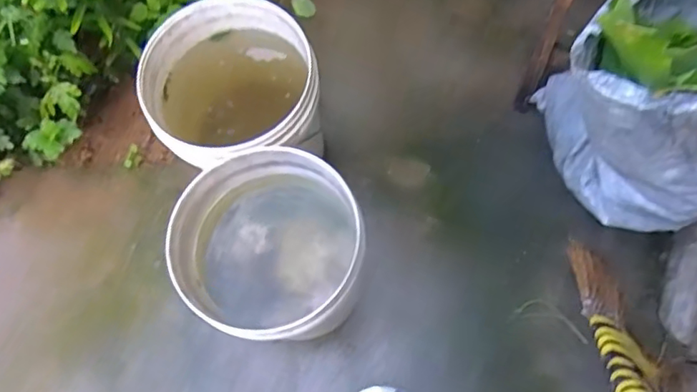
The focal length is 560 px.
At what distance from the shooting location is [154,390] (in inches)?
46.58

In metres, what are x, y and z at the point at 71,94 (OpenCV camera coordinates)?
(-0.529, -0.194, 1.069)

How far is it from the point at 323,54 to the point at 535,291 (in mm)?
830

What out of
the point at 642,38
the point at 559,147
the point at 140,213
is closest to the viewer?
the point at 642,38

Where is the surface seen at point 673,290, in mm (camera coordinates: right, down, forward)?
(653, 191, 1124)

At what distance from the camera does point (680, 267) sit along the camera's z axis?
1.136 meters

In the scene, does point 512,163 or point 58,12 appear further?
point 512,163

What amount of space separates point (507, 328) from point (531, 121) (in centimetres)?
47.3

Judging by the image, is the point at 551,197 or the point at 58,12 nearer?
the point at 58,12

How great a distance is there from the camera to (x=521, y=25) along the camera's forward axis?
1.345 meters

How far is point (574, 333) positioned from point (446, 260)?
0.295 m

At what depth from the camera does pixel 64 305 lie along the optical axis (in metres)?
1.226

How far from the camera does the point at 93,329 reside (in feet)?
3.950

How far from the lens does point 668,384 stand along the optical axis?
1036mm

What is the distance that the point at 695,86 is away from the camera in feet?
2.110

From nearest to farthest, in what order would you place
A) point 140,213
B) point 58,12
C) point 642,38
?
point 642,38 → point 58,12 → point 140,213

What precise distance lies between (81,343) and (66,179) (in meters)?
0.375

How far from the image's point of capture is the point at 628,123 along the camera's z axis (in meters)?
0.730

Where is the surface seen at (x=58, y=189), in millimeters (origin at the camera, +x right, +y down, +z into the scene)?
(-669, -14, 1287)

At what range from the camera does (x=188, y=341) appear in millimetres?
1203

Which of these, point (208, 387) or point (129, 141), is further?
point (129, 141)

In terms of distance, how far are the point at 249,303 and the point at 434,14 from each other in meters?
0.840

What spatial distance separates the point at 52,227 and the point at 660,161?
3.981 feet
